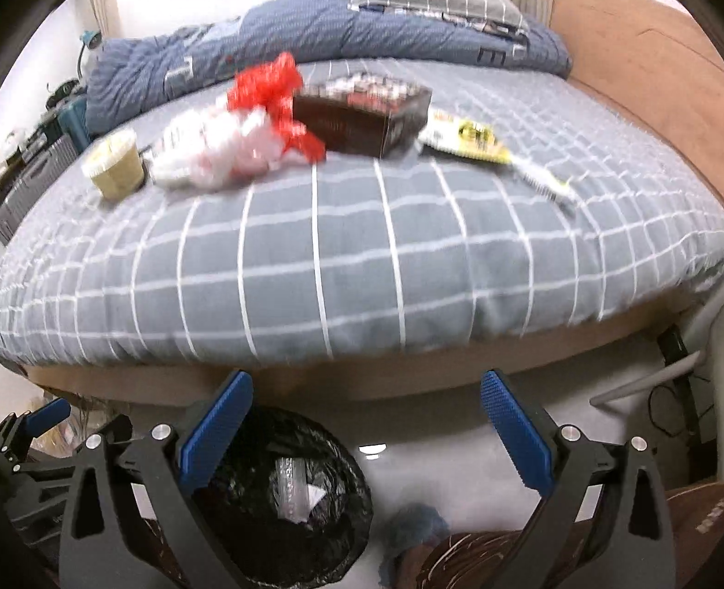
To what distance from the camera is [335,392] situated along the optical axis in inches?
12.91

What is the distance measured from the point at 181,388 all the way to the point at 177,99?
1.013m

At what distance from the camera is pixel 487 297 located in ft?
0.575

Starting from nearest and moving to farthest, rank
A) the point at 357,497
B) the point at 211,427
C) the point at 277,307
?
1. the point at 211,427
2. the point at 277,307
3. the point at 357,497

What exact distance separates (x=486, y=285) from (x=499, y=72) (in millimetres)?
959

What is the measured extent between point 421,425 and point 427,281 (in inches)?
19.57

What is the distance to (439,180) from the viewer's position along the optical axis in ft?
0.659

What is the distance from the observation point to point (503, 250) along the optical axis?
173 mm

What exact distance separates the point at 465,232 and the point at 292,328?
0.421 feet

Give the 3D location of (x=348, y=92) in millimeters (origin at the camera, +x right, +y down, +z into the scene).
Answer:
(-13, -178, 205)

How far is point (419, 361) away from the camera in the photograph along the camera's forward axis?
27.5 centimetres

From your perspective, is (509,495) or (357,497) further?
(509,495)

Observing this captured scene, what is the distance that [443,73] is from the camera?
1.702ft

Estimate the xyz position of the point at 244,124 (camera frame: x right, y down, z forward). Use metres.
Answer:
(-0.088, -0.126, 0.172)

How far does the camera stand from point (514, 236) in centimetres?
17.6

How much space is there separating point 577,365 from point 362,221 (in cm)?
76.6

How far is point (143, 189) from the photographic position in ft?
0.846

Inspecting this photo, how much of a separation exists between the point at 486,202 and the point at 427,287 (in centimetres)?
8.3

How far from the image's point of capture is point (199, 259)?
0.171 m

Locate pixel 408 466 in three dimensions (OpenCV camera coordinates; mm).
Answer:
(96, 362, 514)

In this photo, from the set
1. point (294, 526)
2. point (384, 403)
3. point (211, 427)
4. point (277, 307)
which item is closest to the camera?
point (211, 427)

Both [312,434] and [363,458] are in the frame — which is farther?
[363,458]
